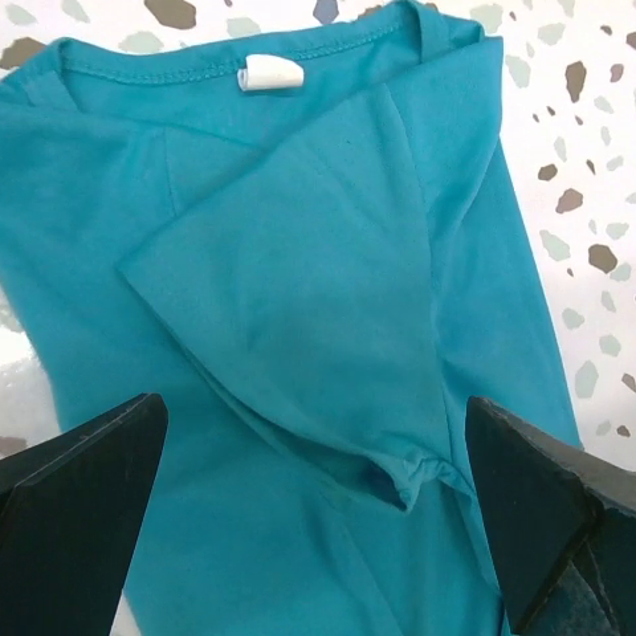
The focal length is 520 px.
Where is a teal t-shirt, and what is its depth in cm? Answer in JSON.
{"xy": [300, 264], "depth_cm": 21.5}
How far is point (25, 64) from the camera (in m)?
0.197
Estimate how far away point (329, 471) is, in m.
0.218
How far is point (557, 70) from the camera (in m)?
0.286
